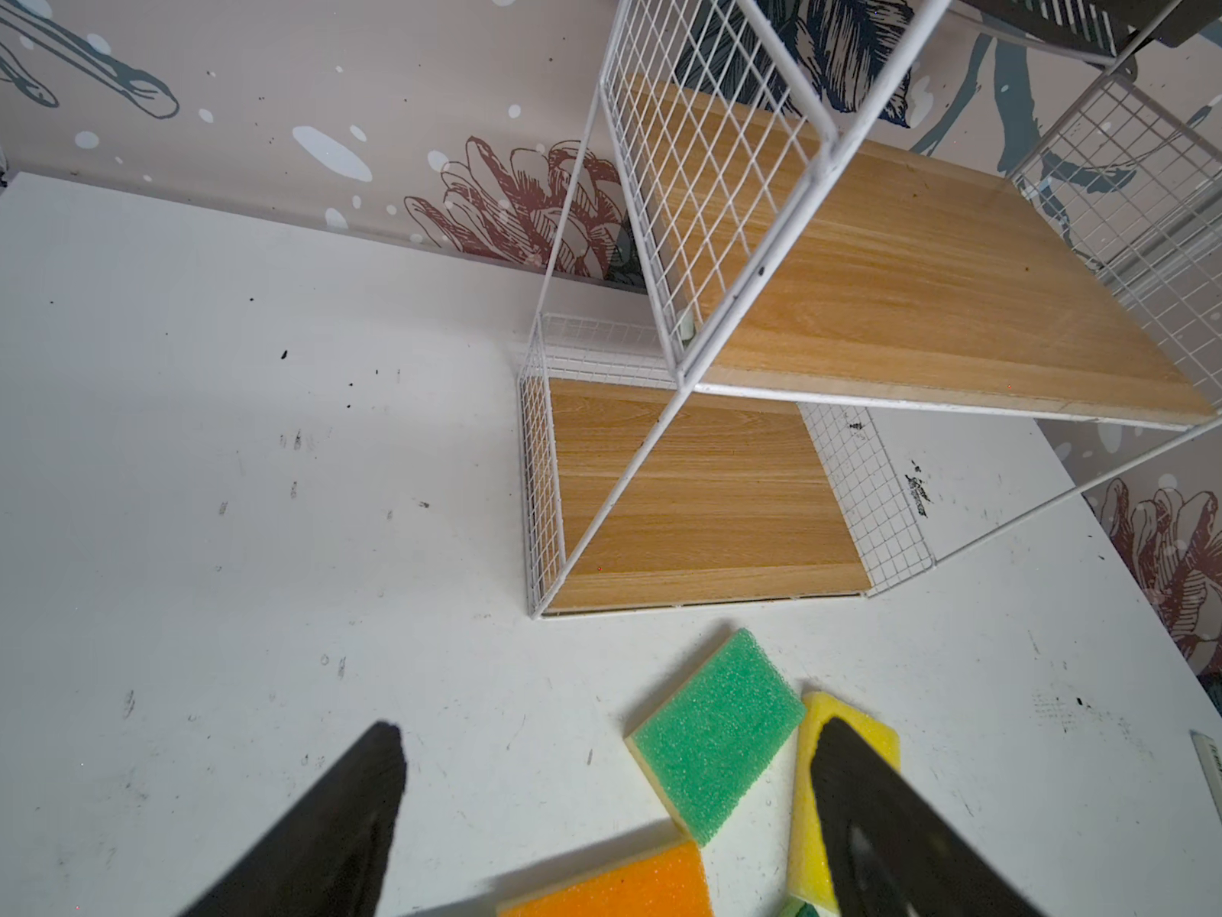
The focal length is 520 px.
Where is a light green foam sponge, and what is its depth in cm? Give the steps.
Location: (707, 743)
Opposite edges: (660, 796), (782, 679)
Size in the image = √((782 − 660)² + (796 − 679)²) = 169 px
Physical size ≈ 11.6 cm
Distance from the camera = focal length × physical size ÷ size in the image = 520 × 11.6 ÷ 169 = 35.7 cm
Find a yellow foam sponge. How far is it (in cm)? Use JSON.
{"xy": [809, 880], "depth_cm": 31.3}
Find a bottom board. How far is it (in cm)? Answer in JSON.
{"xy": [722, 526], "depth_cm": 43.0}
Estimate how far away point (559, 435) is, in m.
0.425
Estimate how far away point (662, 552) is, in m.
0.399
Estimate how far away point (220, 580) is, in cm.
31.0
